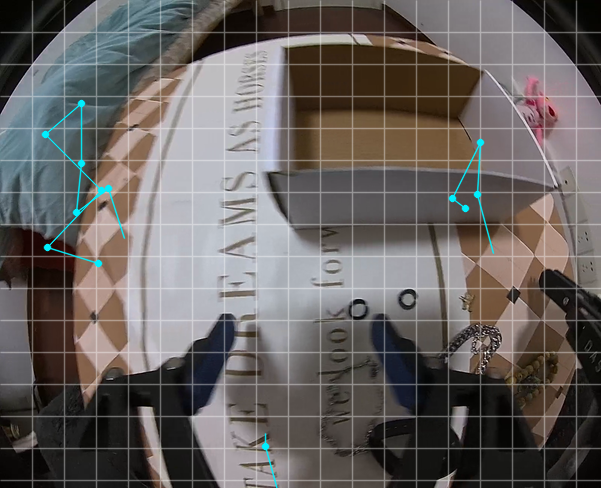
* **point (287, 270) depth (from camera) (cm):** 14.7
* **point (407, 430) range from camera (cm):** 10.8
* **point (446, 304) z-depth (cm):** 13.1
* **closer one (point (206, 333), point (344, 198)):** point (344, 198)
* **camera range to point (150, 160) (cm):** 18.4
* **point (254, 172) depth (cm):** 16.6
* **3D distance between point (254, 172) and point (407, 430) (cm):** 21.7
